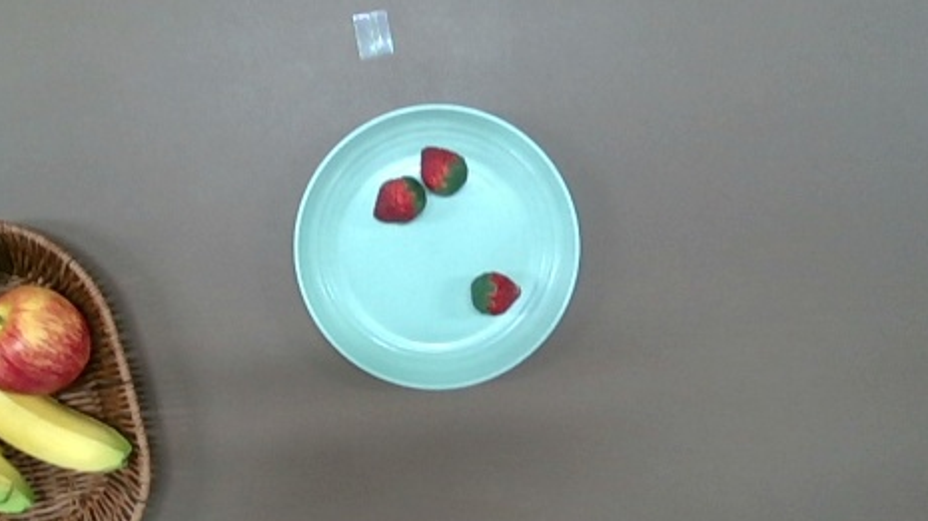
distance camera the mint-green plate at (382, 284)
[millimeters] 557 mm
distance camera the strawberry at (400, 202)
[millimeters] 532 mm
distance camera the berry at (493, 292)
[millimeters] 530 mm
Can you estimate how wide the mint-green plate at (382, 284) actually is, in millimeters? 197 mm
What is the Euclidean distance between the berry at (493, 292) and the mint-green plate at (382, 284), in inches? 3.2 in
